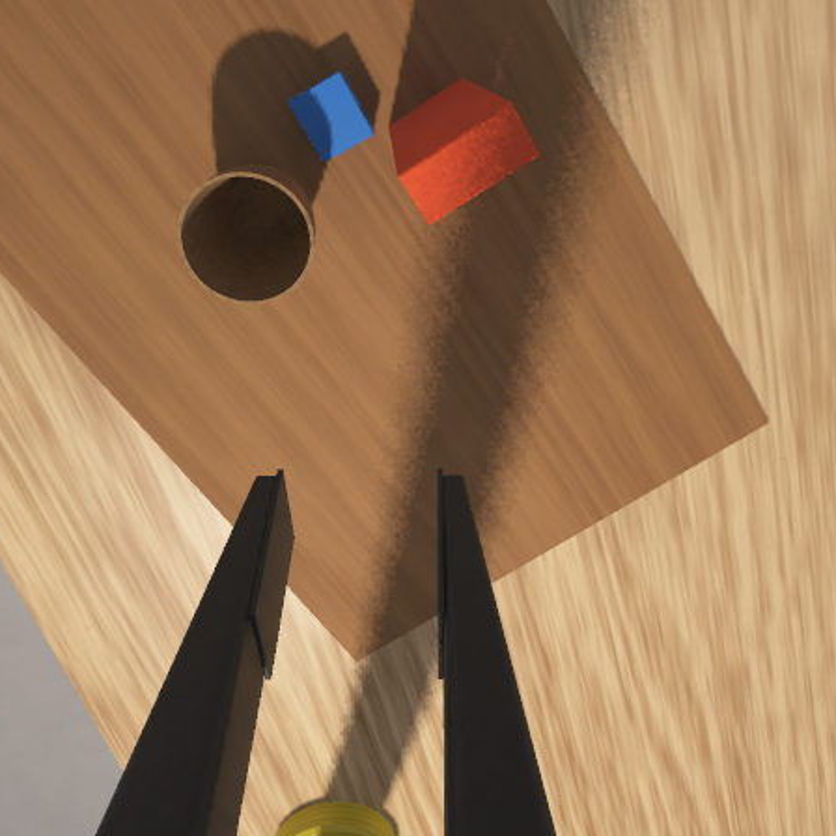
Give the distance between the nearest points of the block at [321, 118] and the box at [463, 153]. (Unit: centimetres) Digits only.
0.7
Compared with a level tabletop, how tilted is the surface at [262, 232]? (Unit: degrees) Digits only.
1
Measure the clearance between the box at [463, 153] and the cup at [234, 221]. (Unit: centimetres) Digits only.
4.6
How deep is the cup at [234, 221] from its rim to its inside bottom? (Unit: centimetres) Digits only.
7.3
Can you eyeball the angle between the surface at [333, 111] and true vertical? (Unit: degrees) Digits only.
90
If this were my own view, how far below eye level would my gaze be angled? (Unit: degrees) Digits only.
65
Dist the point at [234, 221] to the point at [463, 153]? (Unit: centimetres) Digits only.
19.4
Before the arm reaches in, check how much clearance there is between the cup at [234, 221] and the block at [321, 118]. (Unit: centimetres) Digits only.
1.6
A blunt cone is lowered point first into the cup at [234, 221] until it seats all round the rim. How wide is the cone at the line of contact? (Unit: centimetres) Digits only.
5.5
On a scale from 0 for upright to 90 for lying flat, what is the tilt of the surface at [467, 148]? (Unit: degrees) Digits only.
89
